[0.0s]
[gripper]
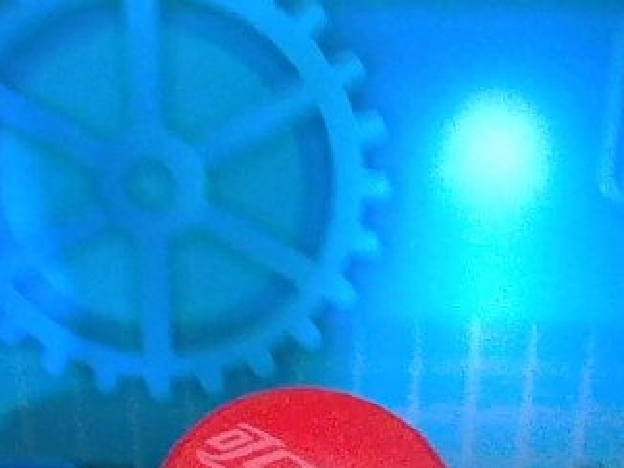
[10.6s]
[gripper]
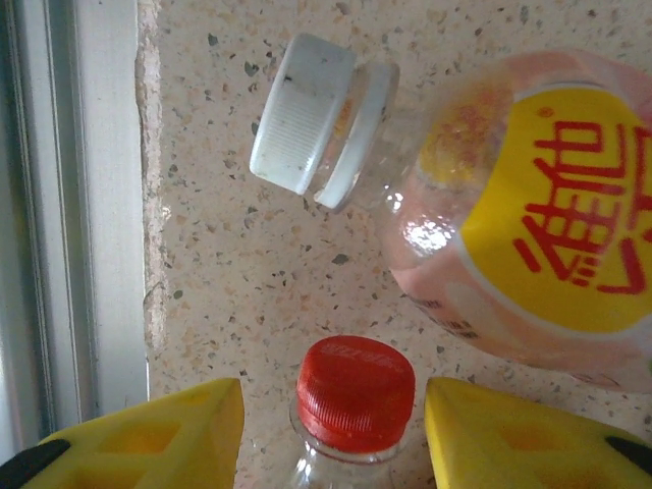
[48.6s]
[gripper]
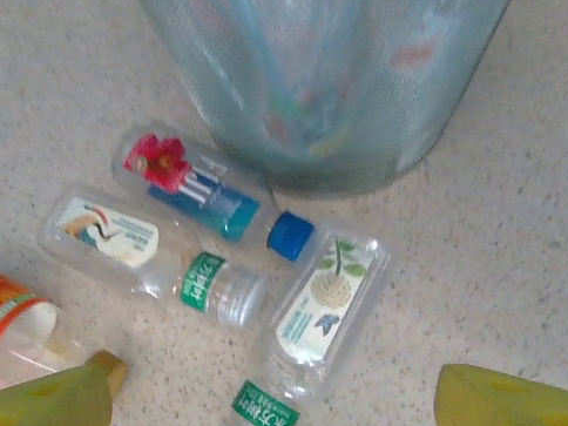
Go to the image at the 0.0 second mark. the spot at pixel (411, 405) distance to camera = 49.9 cm.
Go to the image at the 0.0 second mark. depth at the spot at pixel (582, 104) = 44.5 cm.
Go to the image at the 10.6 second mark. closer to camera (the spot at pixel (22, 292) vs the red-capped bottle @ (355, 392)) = The red-capped bottle @ (355, 392).
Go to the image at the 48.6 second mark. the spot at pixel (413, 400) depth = 30.3 cm.
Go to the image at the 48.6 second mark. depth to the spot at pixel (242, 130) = 30.5 cm.
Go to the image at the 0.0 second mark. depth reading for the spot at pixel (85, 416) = 50.1 cm.
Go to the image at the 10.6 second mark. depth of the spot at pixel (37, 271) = 14.0 cm.
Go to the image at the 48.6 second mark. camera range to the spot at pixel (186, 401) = 31.4 cm.
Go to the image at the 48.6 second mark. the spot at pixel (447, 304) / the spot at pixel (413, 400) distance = 7.0 cm.
